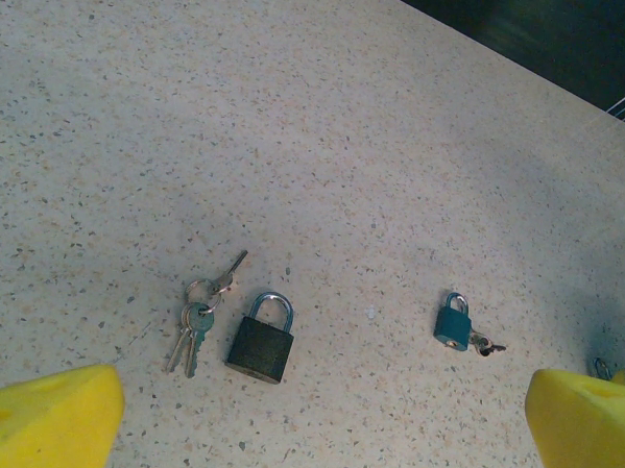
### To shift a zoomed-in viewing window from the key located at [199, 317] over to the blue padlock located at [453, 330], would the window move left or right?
right

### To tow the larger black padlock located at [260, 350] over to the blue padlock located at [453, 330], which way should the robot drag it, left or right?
right

